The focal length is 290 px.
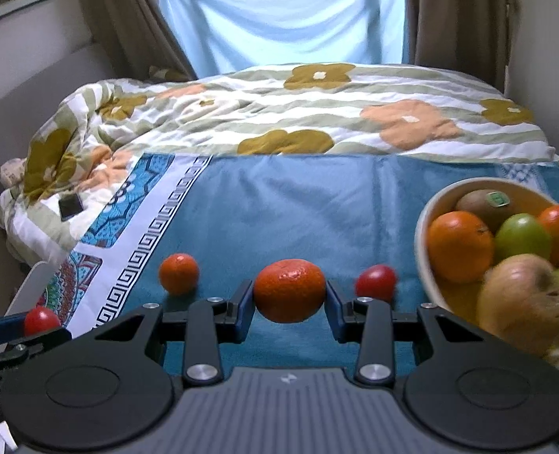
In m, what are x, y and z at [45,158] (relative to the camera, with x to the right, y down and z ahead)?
(-0.816, -0.228, 0.765)

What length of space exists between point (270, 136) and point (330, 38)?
908 millimetres

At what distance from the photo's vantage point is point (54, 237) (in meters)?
0.63

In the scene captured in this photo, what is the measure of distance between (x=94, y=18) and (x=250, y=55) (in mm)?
996

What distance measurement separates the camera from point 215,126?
894 millimetres

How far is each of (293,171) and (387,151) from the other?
0.43 metres

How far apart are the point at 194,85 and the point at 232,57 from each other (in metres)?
0.41

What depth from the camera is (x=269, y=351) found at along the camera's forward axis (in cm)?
20.3

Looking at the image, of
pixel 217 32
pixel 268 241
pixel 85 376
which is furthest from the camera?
pixel 217 32

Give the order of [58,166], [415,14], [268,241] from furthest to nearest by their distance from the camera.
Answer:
[415,14] > [58,166] > [268,241]

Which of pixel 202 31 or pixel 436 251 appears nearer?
pixel 436 251

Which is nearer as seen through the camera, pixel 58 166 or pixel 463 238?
pixel 463 238

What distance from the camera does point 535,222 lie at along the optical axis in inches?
6.49

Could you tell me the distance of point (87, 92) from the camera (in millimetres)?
856

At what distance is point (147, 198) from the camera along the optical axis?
0.36 m

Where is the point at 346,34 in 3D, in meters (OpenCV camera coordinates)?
(0.334, -0.974, 1.236)

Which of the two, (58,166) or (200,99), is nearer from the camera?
(58,166)

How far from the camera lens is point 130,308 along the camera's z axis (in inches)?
9.64

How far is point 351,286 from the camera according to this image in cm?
23.0

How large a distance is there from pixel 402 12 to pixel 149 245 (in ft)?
5.04

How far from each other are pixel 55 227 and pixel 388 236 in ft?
2.73

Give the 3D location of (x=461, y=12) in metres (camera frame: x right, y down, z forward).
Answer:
(0.812, -0.954, 0.856)

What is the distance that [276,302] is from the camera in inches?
4.70
